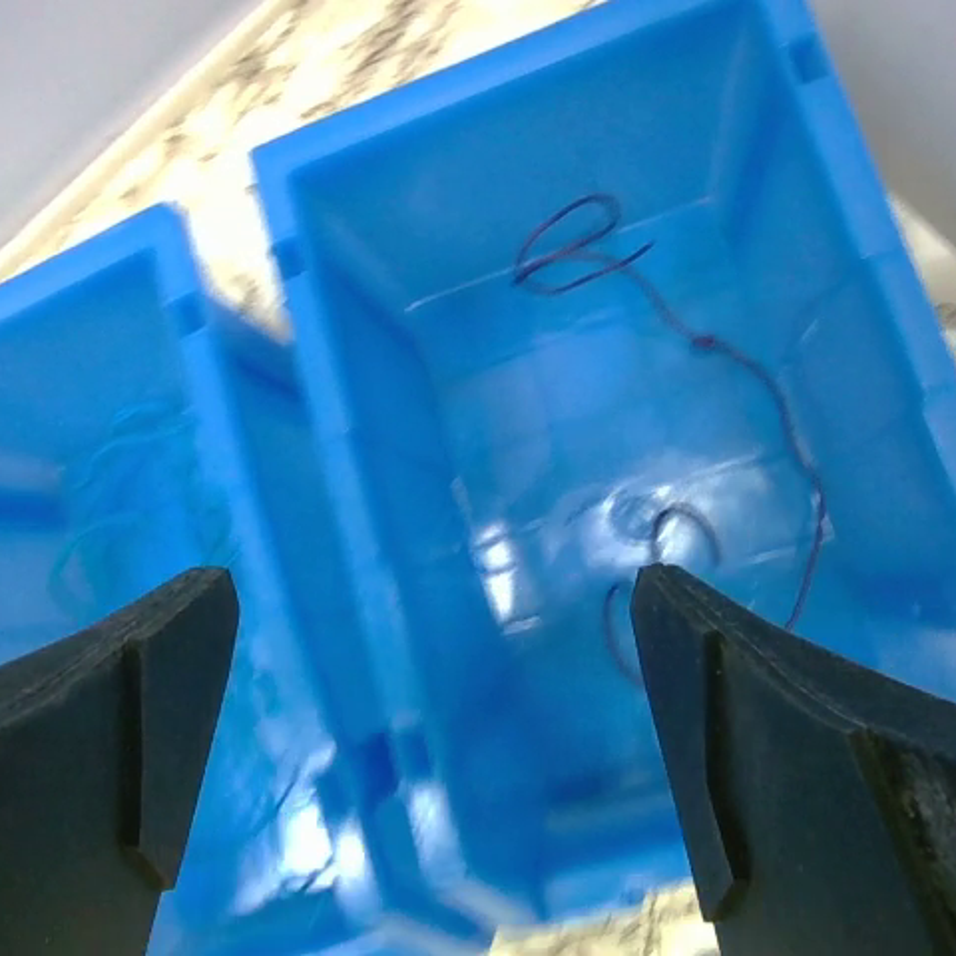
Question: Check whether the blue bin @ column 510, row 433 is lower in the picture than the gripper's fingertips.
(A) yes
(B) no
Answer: B

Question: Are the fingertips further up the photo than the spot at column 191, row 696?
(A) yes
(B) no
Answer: A

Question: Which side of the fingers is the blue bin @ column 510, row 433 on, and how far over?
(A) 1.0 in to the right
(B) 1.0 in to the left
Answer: A

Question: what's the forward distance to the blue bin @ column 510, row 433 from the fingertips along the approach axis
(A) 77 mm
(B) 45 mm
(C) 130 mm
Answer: C

